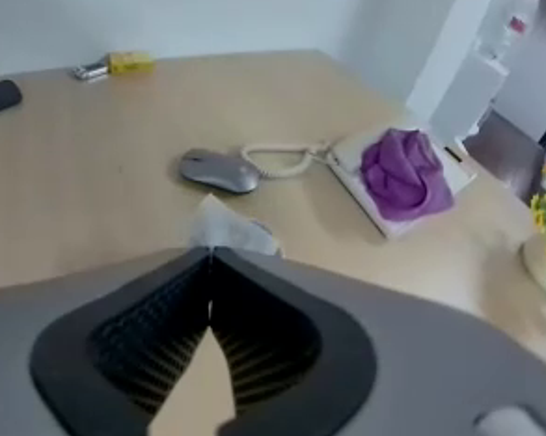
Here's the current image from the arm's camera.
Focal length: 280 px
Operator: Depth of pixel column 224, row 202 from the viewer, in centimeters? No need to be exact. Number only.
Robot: 36
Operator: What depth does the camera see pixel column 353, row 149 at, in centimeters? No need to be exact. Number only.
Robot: 43
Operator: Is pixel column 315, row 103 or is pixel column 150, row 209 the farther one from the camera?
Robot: pixel column 315, row 103
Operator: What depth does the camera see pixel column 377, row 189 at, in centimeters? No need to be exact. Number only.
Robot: 40
